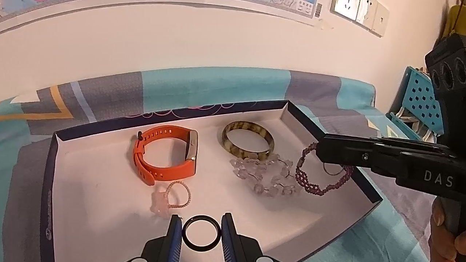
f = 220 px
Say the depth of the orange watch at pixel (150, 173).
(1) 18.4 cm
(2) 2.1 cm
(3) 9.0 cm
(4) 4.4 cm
1
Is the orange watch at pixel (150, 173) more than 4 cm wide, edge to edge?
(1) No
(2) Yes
2
